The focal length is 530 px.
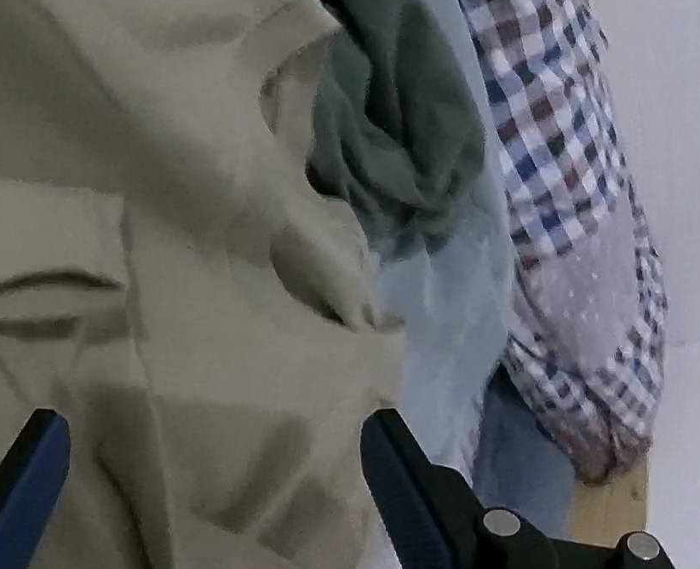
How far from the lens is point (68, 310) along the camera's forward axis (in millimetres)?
126

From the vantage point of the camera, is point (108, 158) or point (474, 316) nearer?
point (108, 158)

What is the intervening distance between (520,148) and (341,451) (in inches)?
16.20

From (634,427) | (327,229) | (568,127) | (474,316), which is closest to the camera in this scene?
(327,229)

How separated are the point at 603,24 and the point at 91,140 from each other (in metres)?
0.987

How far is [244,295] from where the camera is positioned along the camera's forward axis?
184mm

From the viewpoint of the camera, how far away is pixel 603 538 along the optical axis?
36.80 inches

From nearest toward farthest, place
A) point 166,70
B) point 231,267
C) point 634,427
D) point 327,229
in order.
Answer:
point 166,70 → point 231,267 → point 327,229 → point 634,427

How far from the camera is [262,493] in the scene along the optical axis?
19.6 centimetres

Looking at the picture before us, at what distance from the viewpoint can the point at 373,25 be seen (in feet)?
0.725

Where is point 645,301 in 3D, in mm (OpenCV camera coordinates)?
(511, 27, 793)

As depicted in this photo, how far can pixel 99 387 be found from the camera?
136mm

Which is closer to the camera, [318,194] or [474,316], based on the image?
[318,194]

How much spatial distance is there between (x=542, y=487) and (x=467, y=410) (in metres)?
0.562

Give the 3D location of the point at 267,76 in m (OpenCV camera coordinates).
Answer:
(-0.025, -0.070, 0.166)

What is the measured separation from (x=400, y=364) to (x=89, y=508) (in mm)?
188

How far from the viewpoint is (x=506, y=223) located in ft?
1.278

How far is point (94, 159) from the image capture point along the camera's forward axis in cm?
12.2

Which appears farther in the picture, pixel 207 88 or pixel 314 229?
pixel 314 229

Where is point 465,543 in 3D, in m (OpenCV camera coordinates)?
(0.021, 0.041, 0.076)

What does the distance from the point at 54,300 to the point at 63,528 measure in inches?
2.63

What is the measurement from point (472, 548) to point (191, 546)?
121mm

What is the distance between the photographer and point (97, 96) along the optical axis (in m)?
0.111
